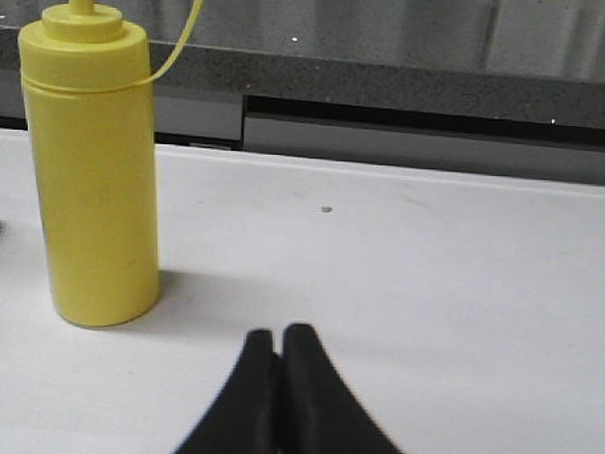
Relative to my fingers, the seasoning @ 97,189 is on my left.
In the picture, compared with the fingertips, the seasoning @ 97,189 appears higher.
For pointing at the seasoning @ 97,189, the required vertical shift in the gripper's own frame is down.
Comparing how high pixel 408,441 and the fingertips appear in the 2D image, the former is lower.
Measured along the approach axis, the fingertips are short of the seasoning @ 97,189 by 8.1 inches.
